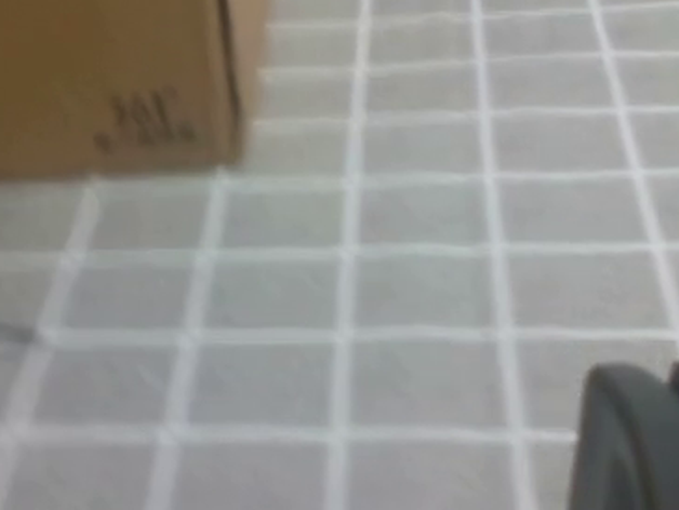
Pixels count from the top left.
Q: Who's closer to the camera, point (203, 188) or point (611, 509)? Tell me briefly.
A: Point (611, 509) is closest.
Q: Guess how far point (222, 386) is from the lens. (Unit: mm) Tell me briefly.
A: The camera is 329 mm from point (222, 386).
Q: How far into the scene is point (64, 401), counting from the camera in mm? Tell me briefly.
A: It's about 328 mm away.
